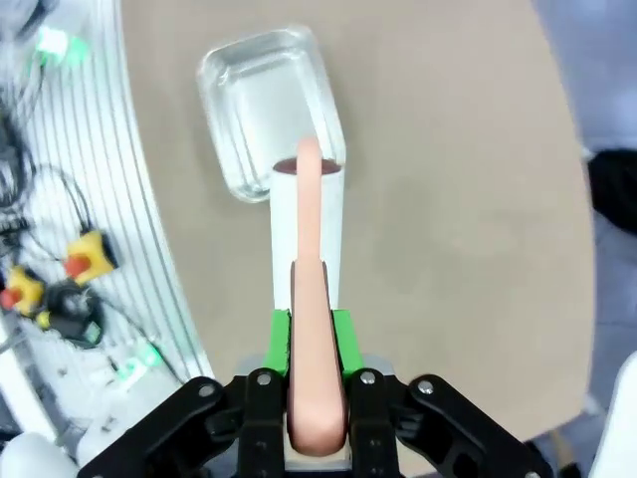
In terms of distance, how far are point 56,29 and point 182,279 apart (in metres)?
0.559

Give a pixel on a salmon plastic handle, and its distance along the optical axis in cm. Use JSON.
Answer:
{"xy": [316, 330], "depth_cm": 12.8}

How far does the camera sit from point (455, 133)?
0.418 meters

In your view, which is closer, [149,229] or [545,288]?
[545,288]

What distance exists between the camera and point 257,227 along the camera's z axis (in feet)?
1.450

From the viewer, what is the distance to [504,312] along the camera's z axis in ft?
1.505

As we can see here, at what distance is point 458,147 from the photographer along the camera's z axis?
421 millimetres

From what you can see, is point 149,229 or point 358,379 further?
point 149,229

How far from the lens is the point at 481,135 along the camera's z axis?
0.417m

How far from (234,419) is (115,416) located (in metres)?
0.550

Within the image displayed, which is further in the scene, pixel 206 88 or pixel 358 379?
pixel 206 88

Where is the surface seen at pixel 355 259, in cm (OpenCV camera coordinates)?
(4.5, 1.7, 44.7)

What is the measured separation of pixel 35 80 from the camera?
1.735 ft

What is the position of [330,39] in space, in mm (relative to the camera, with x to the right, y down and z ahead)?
(14, -257, 400)

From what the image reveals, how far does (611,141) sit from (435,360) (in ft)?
4.639

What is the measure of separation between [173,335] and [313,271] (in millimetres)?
560

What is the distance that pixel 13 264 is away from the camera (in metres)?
0.602

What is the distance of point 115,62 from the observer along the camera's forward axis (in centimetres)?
53.9
